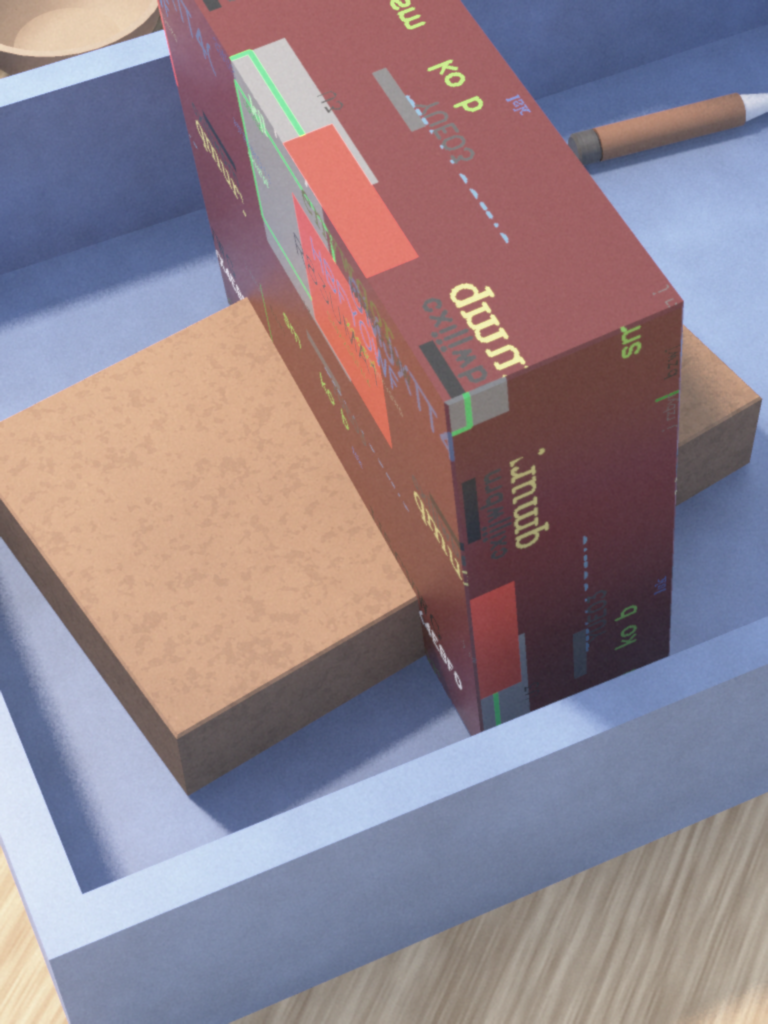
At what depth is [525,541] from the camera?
51.2 cm

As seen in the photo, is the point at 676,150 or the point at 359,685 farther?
the point at 676,150

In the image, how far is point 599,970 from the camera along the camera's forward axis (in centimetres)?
55.6

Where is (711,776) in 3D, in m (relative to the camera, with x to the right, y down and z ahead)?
(0.090, 0.073, 0.563)

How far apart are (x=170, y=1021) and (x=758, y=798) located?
17.9cm

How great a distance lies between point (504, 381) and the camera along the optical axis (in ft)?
1.505

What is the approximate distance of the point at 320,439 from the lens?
0.623m

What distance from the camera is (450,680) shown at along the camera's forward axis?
59.1 centimetres

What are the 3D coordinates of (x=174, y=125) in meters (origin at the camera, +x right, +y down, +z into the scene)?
(-0.071, -0.131, 0.696)

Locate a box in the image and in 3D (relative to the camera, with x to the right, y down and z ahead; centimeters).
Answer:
(451,327), at (1.5, -4.2, 46.8)

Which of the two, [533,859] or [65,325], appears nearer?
[533,859]

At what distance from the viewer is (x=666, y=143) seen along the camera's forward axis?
0.741 metres

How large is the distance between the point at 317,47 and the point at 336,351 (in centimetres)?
8.0

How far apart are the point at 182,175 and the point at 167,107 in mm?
32

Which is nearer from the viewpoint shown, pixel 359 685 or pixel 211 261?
pixel 359 685

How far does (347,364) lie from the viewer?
54.5 centimetres

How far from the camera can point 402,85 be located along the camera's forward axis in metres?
0.515

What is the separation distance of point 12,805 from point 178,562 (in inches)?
4.43
